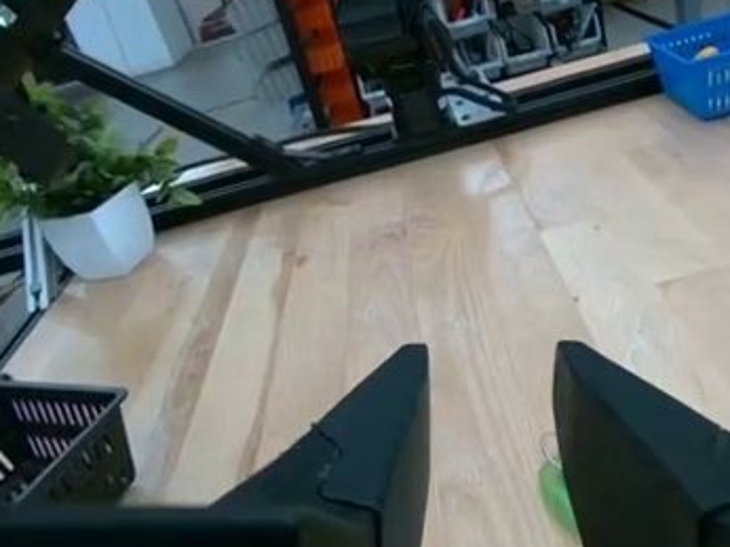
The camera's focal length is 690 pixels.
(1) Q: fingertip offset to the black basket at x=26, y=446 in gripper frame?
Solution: Left by 238 millimetres, down by 185 millimetres, forward by 229 millimetres.
